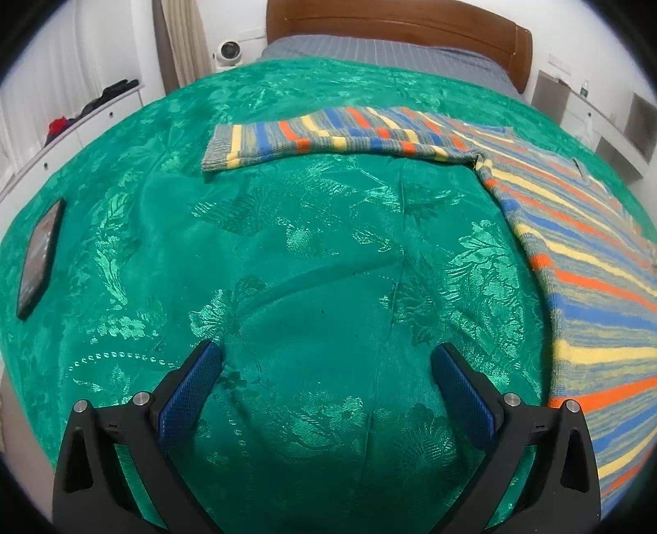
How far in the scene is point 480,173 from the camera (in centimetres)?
16.7

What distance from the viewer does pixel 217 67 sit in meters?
1.311

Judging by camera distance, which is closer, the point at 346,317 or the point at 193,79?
the point at 346,317

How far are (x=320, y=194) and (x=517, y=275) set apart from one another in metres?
0.125

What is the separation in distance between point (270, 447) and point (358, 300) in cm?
6.8

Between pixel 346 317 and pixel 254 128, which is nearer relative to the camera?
pixel 346 317

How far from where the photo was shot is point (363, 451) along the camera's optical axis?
7.1 cm

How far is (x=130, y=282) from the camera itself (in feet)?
0.350

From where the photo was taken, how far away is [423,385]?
84mm

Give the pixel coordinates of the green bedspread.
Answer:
(311, 263)

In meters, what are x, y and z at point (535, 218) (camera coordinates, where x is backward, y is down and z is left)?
(-0.131, -0.038, -0.149)

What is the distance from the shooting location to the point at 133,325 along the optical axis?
92 millimetres

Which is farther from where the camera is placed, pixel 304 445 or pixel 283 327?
pixel 283 327

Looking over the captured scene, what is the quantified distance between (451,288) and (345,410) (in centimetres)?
7.3

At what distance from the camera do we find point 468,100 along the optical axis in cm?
39.9

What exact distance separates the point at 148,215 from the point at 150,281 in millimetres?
64

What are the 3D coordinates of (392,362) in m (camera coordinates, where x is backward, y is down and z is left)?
(-0.090, 0.034, -0.026)

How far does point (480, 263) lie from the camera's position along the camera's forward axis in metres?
0.117
